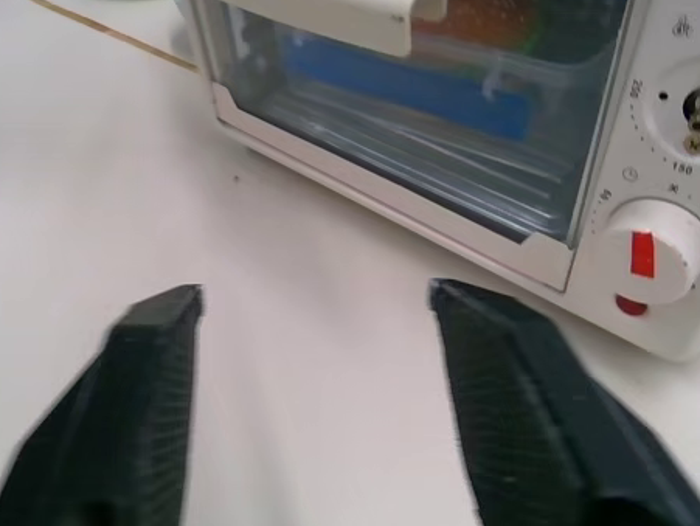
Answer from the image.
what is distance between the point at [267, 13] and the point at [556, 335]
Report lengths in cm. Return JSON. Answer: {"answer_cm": 22.3}
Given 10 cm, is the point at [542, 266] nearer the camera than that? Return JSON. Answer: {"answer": false}
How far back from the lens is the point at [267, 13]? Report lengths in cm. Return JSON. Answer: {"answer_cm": 25.7}
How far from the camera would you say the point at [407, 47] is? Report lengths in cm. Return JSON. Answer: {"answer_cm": 21.9}
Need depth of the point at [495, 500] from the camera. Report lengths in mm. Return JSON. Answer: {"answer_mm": 77}
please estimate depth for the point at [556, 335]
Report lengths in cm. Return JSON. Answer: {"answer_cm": 7.7}
